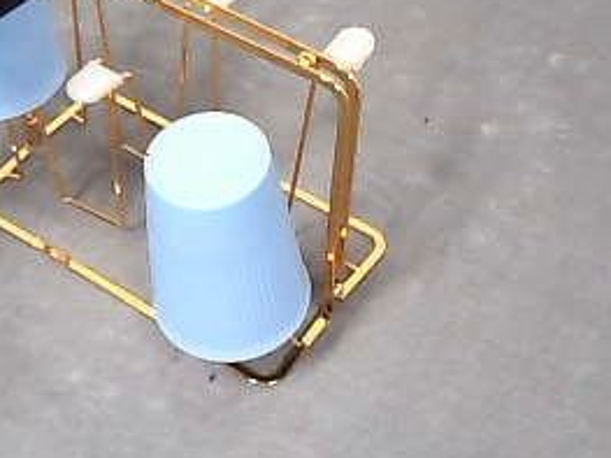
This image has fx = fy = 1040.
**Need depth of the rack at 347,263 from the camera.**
~0.603 m.

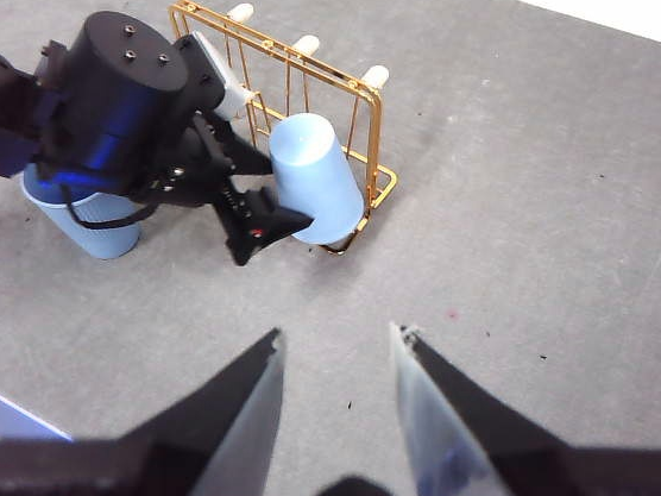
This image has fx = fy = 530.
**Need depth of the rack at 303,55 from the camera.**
~0.418 m.

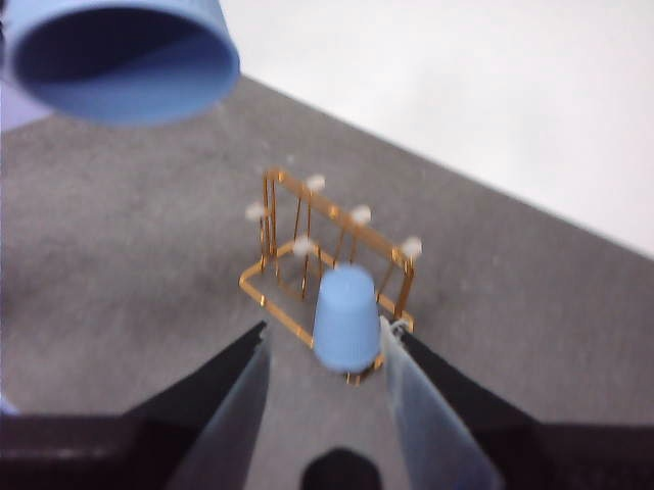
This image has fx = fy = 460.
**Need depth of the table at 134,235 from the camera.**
~0.683 m.

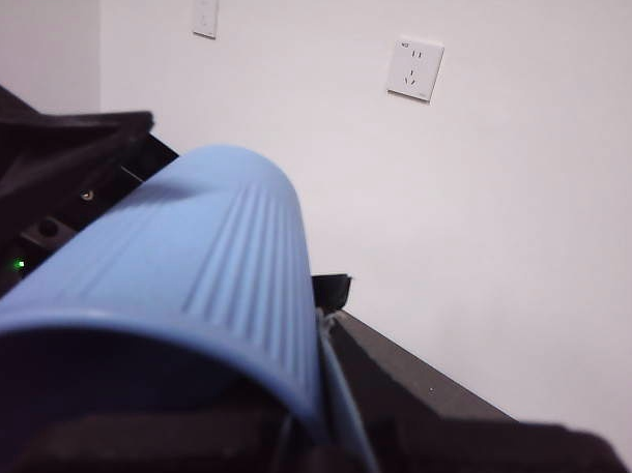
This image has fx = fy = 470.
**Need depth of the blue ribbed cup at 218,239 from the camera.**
~0.105 m.

